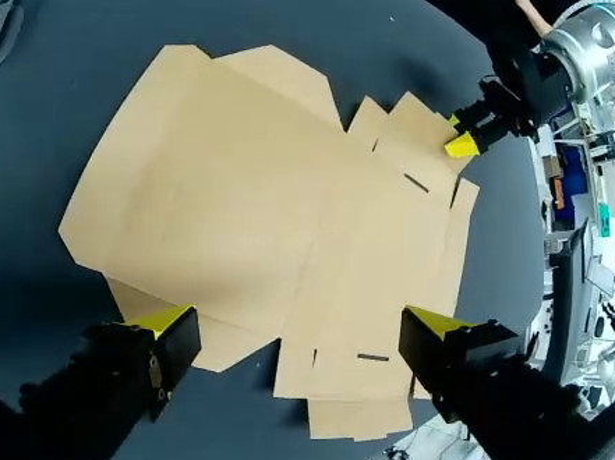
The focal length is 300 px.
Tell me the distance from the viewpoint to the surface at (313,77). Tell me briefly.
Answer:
It's 249 mm away.
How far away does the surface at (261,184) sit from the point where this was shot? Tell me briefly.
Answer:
221 mm from the camera.
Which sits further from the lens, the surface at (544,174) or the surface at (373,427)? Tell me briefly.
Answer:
The surface at (544,174) is farther.
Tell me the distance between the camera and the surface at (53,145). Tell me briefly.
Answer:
It's about 143 mm away.
